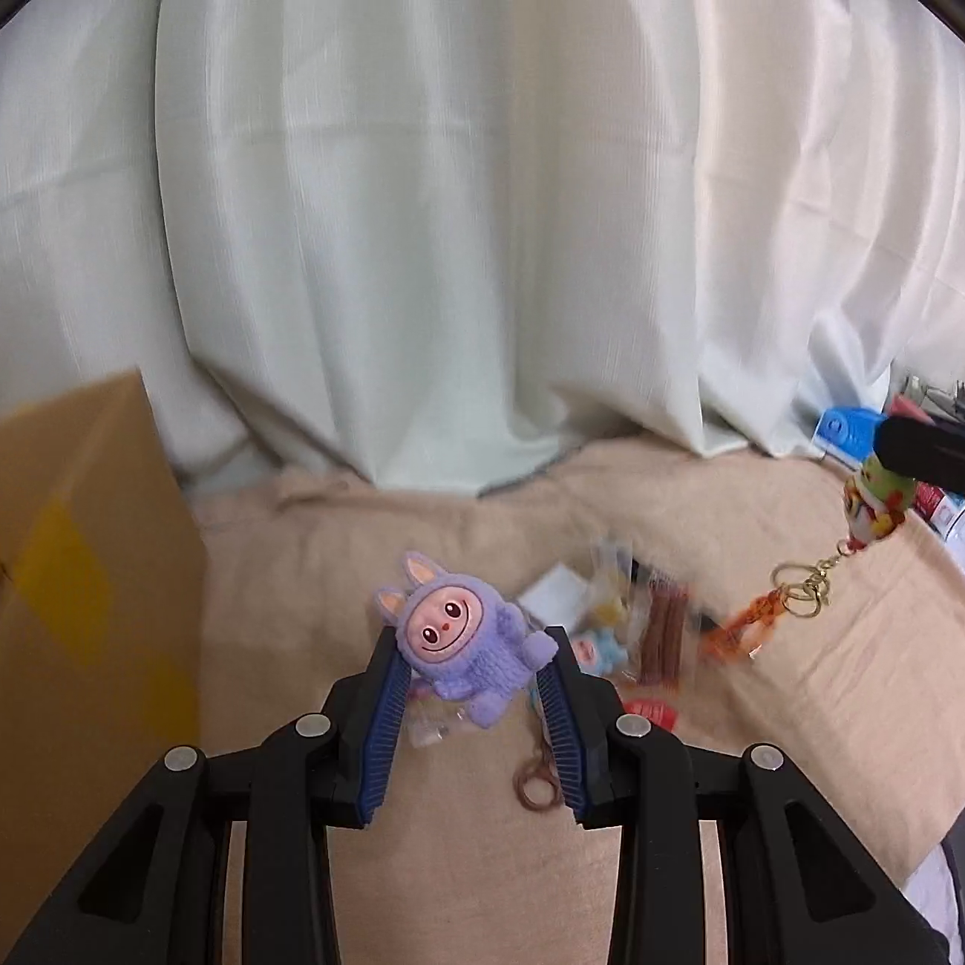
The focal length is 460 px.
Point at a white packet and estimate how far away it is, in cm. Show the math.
Pixel: (558, 591)
Edge pixels: (538, 579), (580, 616)
Apparent span = √((580 − 538)² + (616 − 579)²) = 56 px
Actual span ≈ 3.6 cm
Distance from the camera = focal length × actual span ÷ apparent span = 460 × 3.6 ÷ 56 = 29.6 cm
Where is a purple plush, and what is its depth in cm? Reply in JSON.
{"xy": [465, 643], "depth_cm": 10.0}
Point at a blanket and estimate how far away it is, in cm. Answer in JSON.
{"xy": [465, 854], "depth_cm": 18.2}
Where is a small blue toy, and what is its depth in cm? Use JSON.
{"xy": [603, 646], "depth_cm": 25.7}
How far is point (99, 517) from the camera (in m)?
0.161
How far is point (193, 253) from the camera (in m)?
0.214
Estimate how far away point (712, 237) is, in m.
0.309
